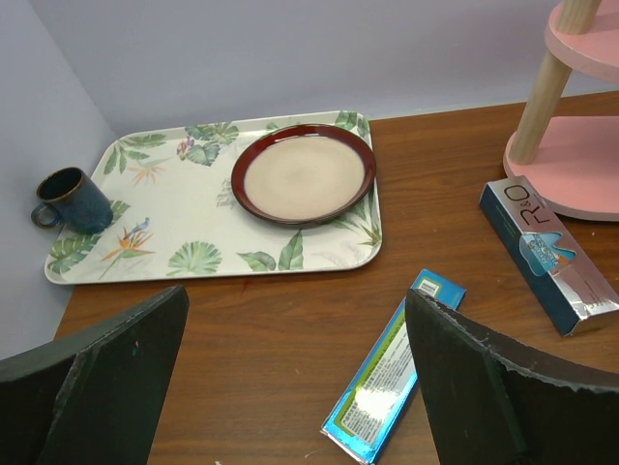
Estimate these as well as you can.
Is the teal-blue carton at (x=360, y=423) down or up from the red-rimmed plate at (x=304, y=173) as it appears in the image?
Down

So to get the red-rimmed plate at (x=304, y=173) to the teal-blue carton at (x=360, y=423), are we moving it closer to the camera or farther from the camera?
Closer

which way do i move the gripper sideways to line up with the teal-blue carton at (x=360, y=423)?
Right

